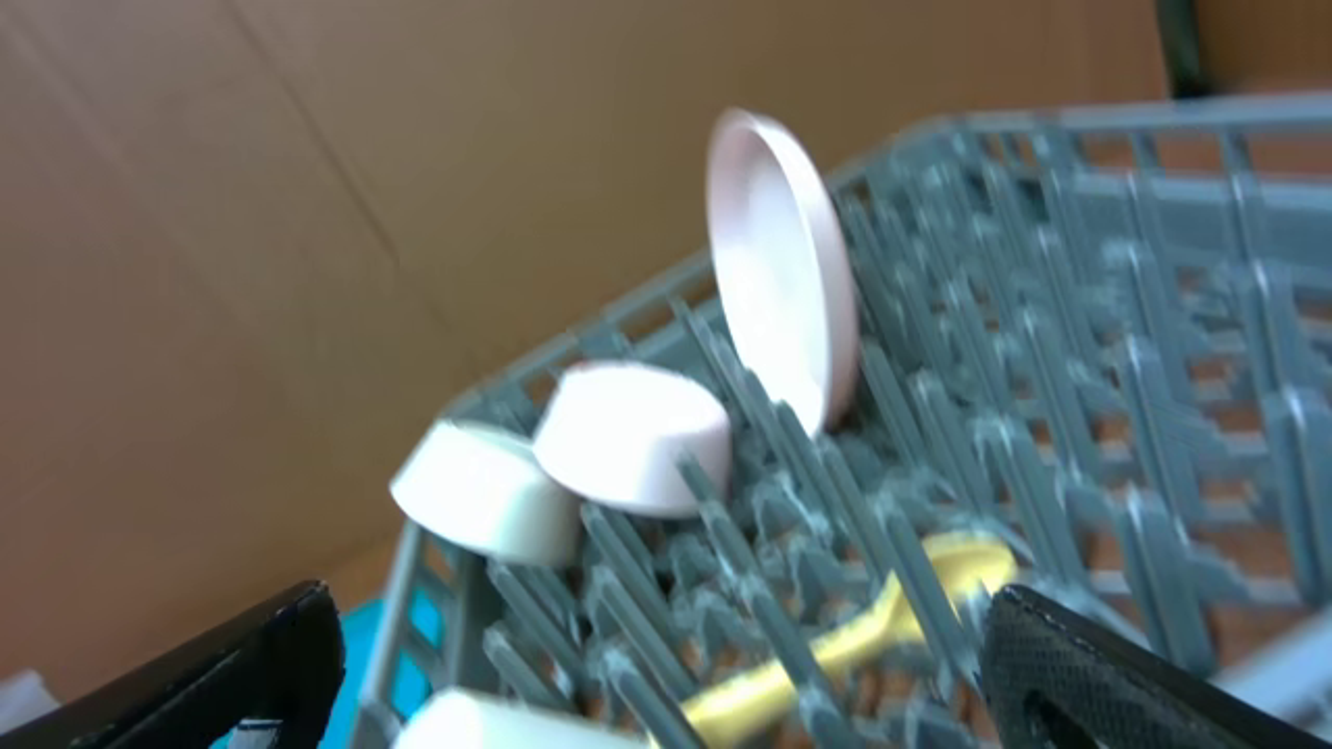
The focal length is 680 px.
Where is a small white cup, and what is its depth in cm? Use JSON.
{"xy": [631, 415], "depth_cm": 36.6}
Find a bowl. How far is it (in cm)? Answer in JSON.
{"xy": [775, 229], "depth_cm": 41.6}
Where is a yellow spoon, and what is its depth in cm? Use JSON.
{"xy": [733, 708], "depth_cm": 25.4}
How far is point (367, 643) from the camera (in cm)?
50.4
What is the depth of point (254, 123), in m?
0.521
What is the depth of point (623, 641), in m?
0.357
